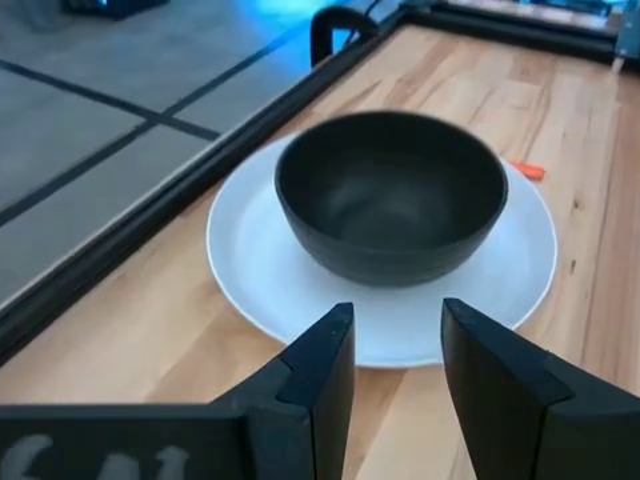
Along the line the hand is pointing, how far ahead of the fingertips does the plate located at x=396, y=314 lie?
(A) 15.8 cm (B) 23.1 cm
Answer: A
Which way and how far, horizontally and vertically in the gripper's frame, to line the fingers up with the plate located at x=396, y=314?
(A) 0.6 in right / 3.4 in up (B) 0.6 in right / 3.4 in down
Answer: B
